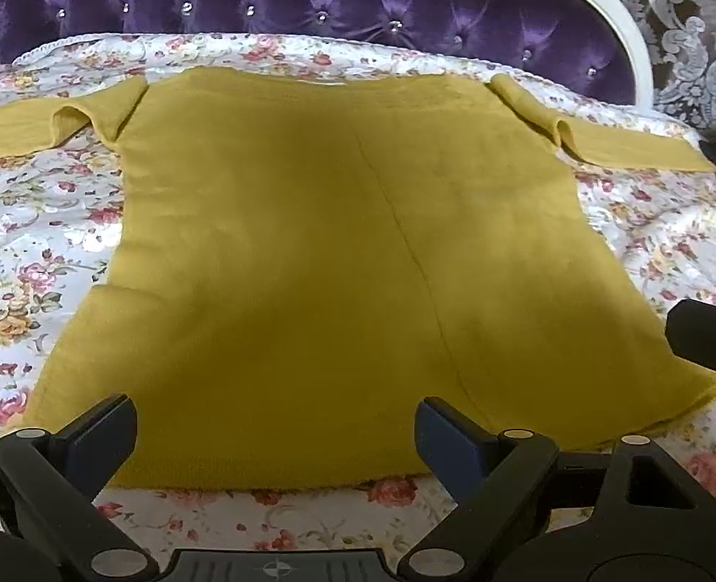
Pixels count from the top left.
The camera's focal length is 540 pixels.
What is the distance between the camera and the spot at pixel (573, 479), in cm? Roughly 9.3 centimetres.
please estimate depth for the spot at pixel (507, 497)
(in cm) I'd estimate 8.0 centimetres.
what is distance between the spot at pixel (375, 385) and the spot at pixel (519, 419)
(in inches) Close to 3.1 inches.
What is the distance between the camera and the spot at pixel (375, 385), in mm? 273 millimetres or so.
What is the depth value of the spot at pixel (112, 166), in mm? It's 406 millimetres away.
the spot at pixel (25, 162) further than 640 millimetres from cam Nope.
